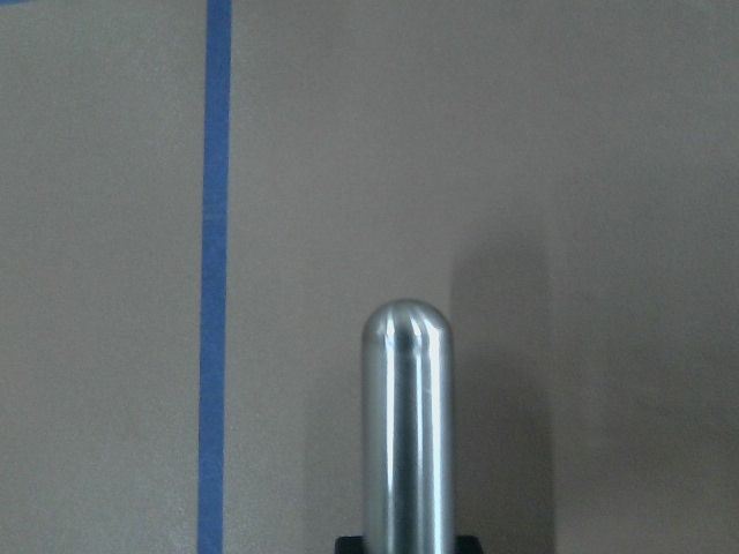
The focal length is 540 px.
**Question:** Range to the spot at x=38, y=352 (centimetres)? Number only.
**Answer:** 21

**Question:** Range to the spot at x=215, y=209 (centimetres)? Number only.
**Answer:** 19

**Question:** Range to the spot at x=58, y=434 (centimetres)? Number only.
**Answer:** 21

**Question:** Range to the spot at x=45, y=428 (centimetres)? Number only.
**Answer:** 21

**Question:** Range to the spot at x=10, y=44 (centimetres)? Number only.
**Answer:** 22

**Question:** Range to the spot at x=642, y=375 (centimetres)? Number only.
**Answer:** 16

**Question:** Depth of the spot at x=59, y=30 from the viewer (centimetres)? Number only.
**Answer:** 21

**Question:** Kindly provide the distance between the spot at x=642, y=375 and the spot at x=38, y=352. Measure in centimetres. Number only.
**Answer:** 22

